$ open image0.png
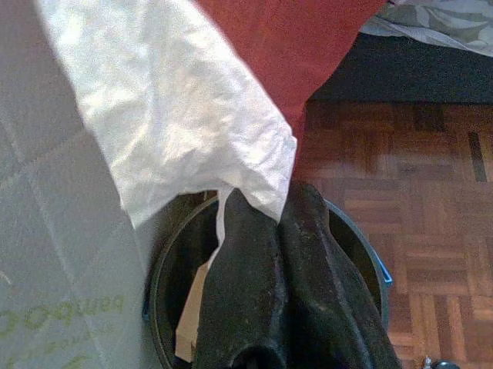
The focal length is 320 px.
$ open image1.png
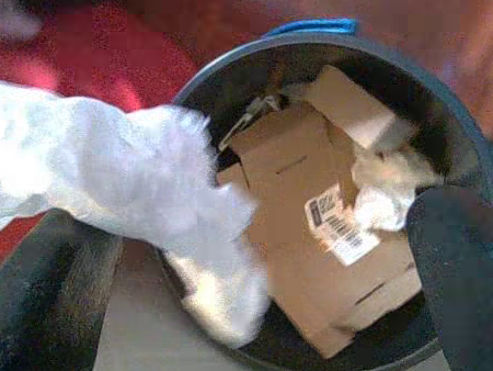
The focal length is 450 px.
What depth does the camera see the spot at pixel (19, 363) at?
approximately 5.7 cm

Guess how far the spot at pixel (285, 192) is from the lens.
approximately 50.2 cm

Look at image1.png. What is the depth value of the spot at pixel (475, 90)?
approximately 58.2 cm

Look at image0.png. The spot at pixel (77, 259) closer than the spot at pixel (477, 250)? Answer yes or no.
yes

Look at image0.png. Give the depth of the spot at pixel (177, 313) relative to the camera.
approximately 44.5 cm

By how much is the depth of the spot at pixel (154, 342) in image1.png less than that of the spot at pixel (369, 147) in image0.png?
33.3 cm

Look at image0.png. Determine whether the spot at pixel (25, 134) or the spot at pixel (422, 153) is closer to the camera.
the spot at pixel (25, 134)

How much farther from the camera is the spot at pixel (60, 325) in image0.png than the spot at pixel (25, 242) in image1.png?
19.7 cm

